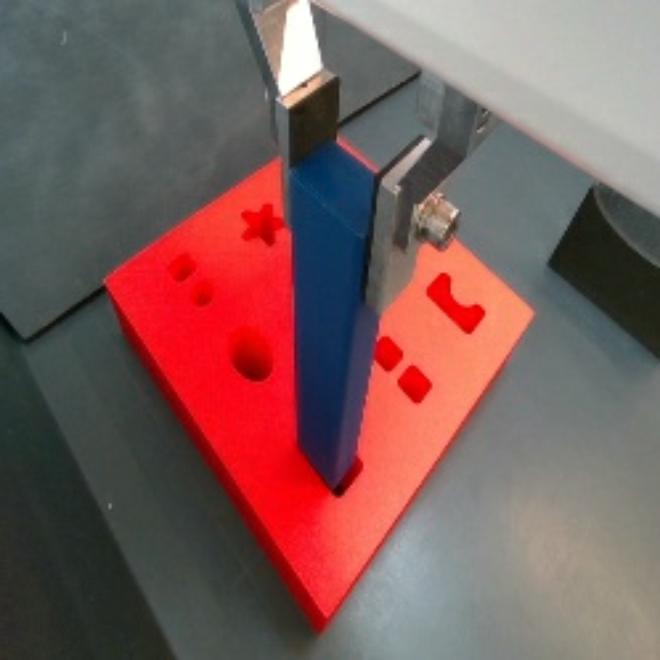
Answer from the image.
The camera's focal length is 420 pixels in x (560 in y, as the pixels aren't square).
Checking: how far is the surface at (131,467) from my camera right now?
That's 11.1 in.
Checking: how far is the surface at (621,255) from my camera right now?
That's 14.3 in.
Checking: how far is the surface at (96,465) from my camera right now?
That's 11.1 in.
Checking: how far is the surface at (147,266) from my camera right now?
That's 11.8 in.
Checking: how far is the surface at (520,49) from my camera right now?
That's 2.6 in.
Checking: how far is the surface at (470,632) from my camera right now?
That's 10.2 in.
